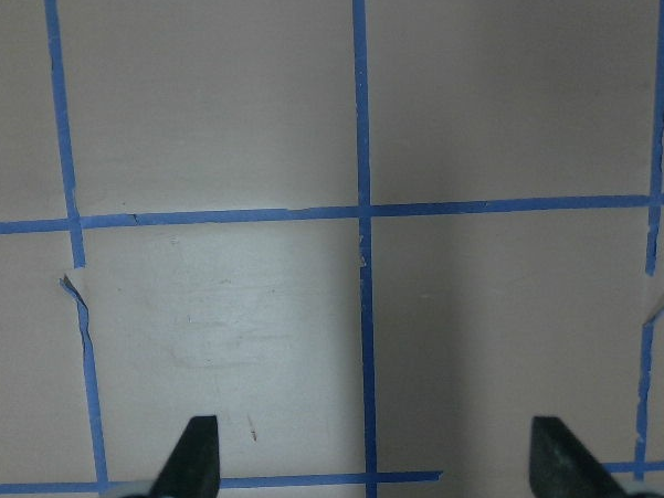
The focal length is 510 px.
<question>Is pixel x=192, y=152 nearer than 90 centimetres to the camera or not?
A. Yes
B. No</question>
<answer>A</answer>
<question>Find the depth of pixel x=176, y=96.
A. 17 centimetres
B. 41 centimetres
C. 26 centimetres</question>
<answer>B</answer>
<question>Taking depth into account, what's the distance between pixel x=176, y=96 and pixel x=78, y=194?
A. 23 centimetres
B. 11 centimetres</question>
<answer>B</answer>
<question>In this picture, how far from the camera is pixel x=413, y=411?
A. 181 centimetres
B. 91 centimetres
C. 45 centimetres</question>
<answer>C</answer>
